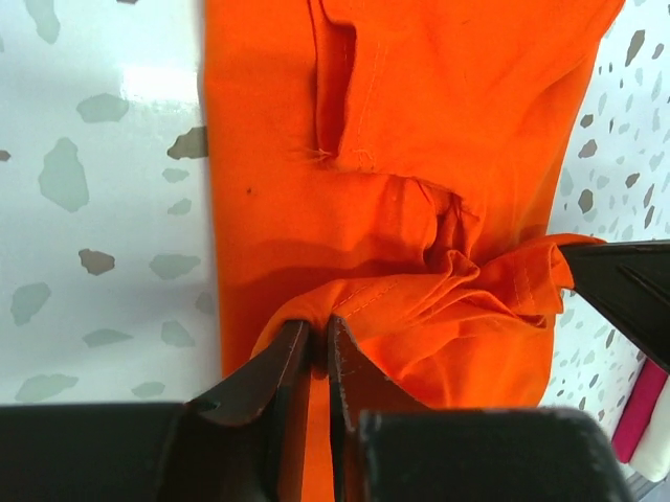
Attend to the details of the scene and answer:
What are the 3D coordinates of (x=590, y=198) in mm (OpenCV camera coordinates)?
(179, -40, 290)

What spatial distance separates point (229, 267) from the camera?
156 mm

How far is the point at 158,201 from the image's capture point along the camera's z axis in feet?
0.461

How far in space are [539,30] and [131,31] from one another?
189 mm

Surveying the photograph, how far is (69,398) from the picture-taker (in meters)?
0.145

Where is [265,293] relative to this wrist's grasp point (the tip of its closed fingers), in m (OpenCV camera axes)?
(-0.022, -0.009, 0.015)

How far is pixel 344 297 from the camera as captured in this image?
0.498ft

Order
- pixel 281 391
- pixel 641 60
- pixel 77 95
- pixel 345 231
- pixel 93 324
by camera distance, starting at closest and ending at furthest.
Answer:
1. pixel 281 391
2. pixel 77 95
3. pixel 93 324
4. pixel 345 231
5. pixel 641 60

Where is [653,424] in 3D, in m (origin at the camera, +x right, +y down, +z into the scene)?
(0.347, 0.189, 0.449)

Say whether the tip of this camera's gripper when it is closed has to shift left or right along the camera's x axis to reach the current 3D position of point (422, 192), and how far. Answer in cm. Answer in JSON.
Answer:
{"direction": "right", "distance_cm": 4.4}

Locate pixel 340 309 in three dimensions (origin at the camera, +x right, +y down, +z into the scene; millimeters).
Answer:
(0, 20, 149)

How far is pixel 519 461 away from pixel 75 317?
150mm

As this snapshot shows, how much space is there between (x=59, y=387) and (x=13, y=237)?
2.18 inches

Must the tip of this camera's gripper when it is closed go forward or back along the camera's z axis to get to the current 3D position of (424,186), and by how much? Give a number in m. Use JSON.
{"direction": "forward", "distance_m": 0.035}

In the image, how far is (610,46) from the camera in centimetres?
24.9

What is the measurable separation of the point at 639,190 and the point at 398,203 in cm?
26.2

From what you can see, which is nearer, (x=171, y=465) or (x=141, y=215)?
(x=171, y=465)

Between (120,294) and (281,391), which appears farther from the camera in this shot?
(120,294)

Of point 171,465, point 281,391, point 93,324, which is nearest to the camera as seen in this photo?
point 171,465

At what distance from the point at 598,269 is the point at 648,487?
0.641 m

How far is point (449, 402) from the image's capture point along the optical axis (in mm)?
219

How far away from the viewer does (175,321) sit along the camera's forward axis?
0.157m

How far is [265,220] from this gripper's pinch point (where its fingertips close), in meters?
0.044

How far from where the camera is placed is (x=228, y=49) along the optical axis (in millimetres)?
134

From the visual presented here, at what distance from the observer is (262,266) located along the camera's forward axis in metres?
0.160

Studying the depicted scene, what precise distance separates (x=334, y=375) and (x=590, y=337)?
14.01 inches

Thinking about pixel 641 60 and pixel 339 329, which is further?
pixel 641 60
